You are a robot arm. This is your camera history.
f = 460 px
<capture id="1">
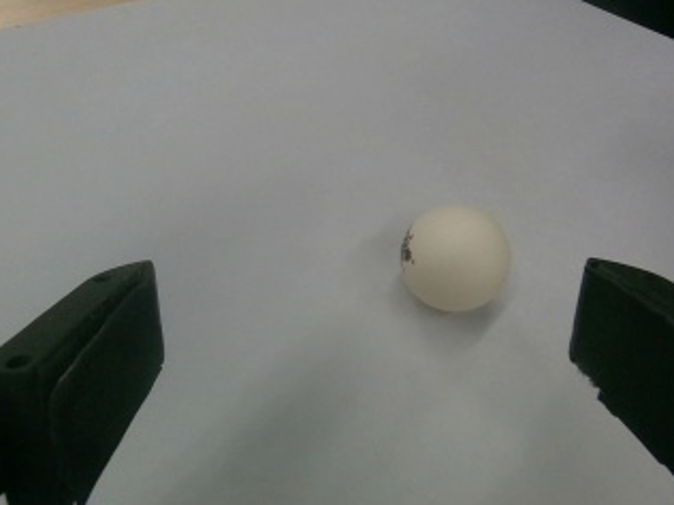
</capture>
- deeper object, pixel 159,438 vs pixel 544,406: Pixel 544,406.
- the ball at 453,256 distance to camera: 16 centimetres.
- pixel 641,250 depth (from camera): 22 centimetres.
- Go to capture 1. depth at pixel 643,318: 7 centimetres.
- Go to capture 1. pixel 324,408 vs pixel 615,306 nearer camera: Pixel 615,306.
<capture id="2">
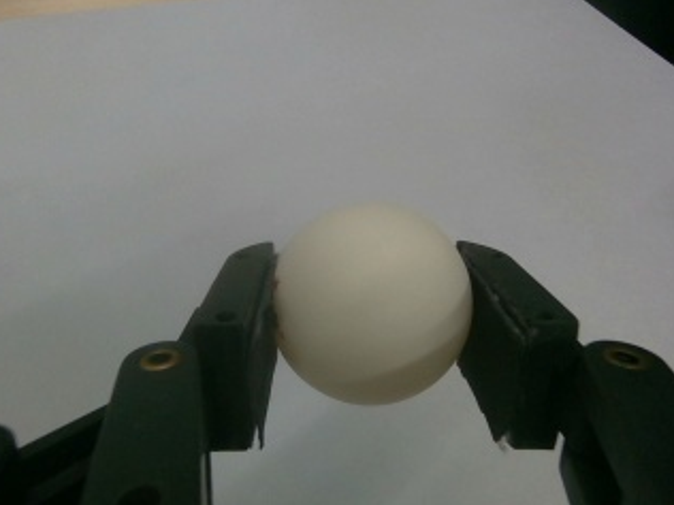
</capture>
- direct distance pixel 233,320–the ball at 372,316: 2 centimetres.
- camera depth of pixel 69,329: 18 centimetres.
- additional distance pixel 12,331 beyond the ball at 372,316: 10 centimetres.
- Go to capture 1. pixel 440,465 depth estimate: 15 centimetres.
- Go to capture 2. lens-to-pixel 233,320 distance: 7 centimetres.
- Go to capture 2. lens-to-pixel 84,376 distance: 17 centimetres.
